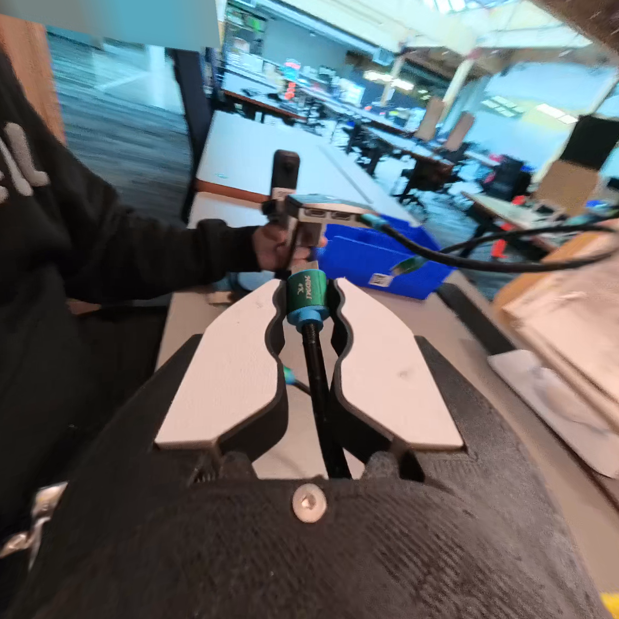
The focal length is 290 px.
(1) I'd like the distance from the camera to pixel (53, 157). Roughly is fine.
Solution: ~32 cm.
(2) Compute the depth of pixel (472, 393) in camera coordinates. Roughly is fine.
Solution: ~8 cm.
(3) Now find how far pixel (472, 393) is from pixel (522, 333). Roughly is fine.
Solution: ~49 cm.
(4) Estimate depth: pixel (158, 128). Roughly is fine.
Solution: ~357 cm.
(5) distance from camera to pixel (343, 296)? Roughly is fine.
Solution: ~11 cm.
